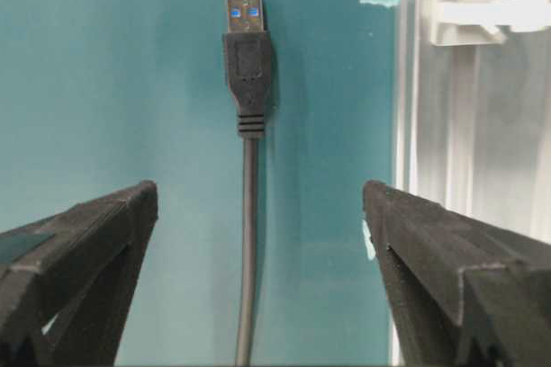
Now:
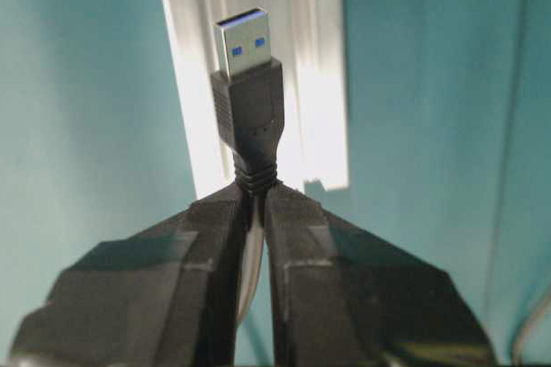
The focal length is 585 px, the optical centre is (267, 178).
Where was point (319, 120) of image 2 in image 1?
out of view
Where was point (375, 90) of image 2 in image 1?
out of view
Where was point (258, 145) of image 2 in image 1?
moved
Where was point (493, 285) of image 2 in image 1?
out of view
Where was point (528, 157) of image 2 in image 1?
out of view
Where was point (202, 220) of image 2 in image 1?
on the gripper
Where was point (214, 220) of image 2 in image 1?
on the gripper
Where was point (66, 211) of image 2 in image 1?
out of view
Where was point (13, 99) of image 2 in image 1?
out of view
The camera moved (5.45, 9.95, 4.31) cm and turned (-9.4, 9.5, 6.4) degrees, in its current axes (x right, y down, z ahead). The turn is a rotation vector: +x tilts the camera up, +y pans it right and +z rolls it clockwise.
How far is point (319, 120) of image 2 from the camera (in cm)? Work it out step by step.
In image 1: out of view, so can't triangulate
Estimated depth ≈ 24.9 cm
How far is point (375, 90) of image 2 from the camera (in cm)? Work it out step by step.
In image 1: out of view, so can't triangulate
Estimated depth ≈ 24.9 cm
